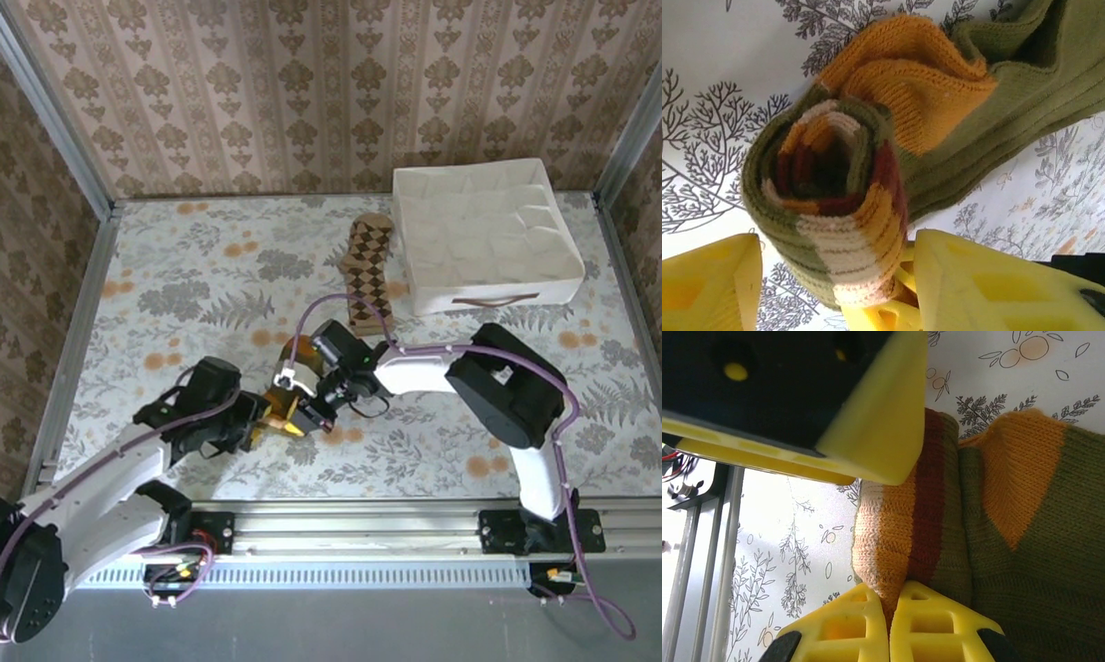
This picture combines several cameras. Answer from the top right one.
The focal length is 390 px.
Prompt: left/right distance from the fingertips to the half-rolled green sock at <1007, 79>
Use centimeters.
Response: Maybe 5.7 centimeters to the right.

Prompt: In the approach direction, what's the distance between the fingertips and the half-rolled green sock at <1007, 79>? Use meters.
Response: Close to 0.052 meters.

